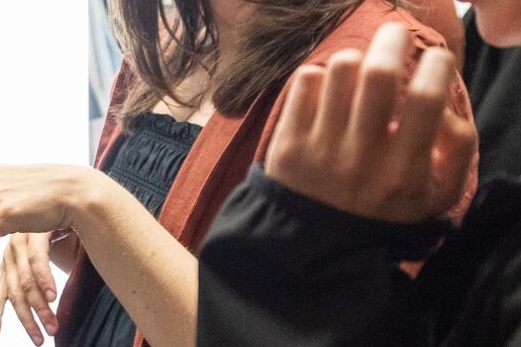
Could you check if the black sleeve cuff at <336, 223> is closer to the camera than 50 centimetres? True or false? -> False.
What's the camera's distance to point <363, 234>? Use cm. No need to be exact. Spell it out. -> One hundred eighteen centimetres.
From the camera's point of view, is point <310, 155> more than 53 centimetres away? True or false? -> True.
